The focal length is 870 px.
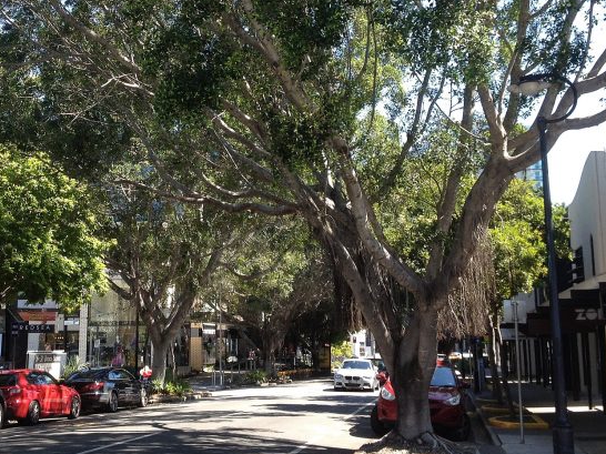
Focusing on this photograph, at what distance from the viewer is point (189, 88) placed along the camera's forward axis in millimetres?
12501

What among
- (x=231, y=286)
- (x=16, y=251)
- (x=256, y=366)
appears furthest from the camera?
(x=256, y=366)

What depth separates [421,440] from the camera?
15516 mm

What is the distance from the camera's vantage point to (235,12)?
44.9 feet

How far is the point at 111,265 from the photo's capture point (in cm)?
3247

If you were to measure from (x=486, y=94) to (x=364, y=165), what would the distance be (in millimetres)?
5649

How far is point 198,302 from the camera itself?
44013 mm

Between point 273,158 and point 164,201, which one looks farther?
point 164,201

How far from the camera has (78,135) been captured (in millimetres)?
18537

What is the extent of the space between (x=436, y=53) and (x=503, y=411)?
17422mm

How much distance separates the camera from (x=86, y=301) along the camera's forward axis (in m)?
26.9

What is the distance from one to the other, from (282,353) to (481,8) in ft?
197

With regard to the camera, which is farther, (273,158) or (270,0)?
(273,158)

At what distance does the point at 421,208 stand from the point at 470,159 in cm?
807

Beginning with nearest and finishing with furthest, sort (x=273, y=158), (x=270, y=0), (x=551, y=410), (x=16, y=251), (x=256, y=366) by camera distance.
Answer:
(x=270, y=0)
(x=273, y=158)
(x=16, y=251)
(x=551, y=410)
(x=256, y=366)

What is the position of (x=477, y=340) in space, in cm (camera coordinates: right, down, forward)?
(793, 513, 4103)

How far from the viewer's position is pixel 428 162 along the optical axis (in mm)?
19090

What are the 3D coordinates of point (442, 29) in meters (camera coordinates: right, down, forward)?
(1.79, -2.55, 11.25)

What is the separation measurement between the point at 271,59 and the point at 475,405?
1922 centimetres

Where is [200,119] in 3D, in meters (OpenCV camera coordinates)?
(-1.55, -1.63, 13.01)

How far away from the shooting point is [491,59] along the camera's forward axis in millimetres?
11826

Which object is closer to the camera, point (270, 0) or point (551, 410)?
point (270, 0)

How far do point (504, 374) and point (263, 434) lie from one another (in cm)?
1551
